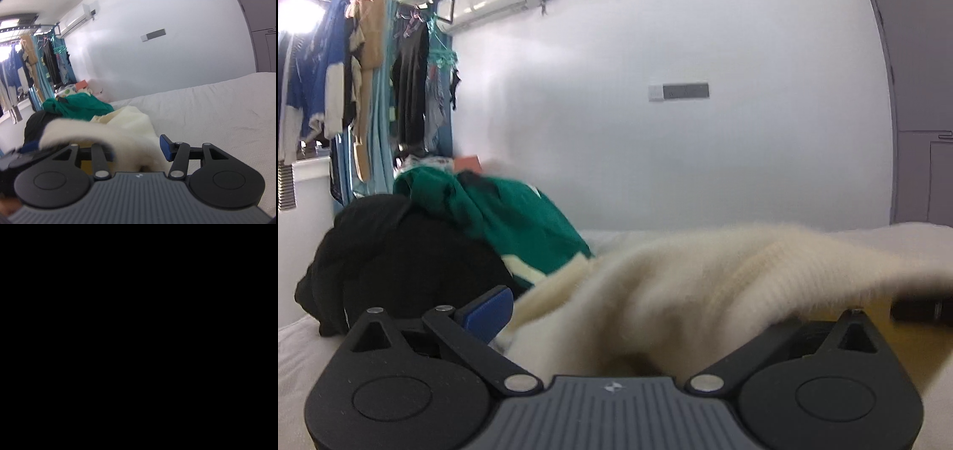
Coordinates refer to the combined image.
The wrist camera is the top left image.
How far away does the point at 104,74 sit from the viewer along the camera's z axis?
6.757 feet

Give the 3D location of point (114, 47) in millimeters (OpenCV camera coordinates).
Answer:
(-409, -943, 1820)

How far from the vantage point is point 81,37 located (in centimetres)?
191.6

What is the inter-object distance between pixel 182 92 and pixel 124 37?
4.684 feet

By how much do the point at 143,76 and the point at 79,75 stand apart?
129.2cm

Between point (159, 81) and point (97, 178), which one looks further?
point (159, 81)

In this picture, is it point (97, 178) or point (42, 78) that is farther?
point (42, 78)

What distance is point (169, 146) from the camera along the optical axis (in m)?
0.103

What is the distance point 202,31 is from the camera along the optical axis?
53.24 inches

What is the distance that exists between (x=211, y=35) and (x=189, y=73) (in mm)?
633

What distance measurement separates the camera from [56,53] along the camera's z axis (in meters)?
1.498

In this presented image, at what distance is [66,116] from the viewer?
21.65 inches

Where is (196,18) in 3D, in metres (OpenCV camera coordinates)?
(0.732, -1.208, 1.303)

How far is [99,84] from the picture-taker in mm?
2170

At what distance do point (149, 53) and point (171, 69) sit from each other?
0.375 metres

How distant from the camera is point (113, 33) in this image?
68.10 inches

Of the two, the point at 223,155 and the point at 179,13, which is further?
the point at 179,13

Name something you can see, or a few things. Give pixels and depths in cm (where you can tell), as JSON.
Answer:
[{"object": "cream sweater", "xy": [131, 141]}, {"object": "white bed", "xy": [215, 112], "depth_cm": 47.4}]
